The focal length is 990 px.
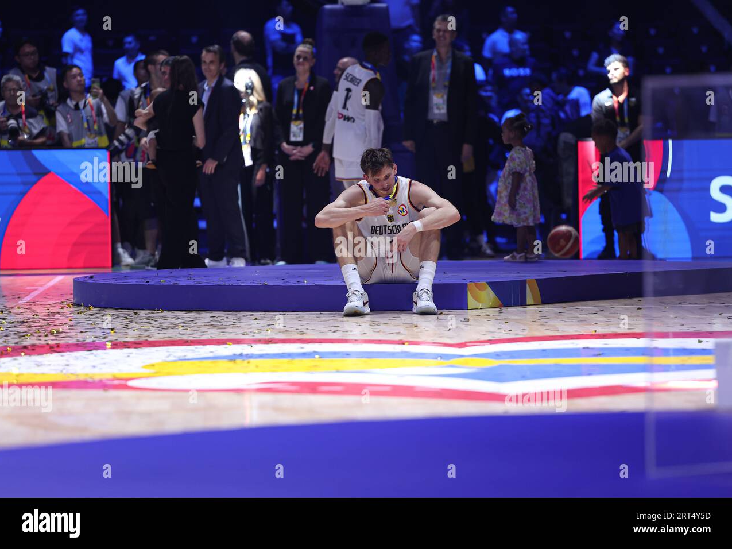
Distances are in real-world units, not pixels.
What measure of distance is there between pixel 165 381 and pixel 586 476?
6.05 feet

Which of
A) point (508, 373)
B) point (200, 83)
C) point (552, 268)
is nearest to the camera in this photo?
point (508, 373)

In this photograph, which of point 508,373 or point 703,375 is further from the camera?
point 508,373

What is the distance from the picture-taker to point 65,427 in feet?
9.52

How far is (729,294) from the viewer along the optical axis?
394cm

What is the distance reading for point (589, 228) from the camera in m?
9.94

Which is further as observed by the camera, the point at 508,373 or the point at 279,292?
the point at 279,292

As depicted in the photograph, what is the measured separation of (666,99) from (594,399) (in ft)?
3.47

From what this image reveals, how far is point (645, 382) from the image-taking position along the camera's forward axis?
3.48m

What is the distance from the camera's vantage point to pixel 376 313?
6.00 meters

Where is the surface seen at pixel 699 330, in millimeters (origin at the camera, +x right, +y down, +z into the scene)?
(1625, 273, 4839)

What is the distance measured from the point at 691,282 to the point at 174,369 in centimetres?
208

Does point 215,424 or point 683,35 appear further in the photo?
point 683,35

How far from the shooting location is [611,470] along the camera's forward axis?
237cm

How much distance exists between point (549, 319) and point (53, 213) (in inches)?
227

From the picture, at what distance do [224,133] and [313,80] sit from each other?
3.63ft

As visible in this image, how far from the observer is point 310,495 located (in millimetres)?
2217

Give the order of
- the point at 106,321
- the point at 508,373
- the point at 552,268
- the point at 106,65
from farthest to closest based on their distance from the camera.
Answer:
1. the point at 106,65
2. the point at 552,268
3. the point at 106,321
4. the point at 508,373

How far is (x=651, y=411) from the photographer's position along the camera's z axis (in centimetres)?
252

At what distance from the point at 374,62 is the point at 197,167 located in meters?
1.82

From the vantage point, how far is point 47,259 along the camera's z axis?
9.69m

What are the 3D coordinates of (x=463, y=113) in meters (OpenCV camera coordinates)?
(0.91, -1.50, 9.28)

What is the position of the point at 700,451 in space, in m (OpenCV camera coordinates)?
(0.82, 0.43, 2.43)
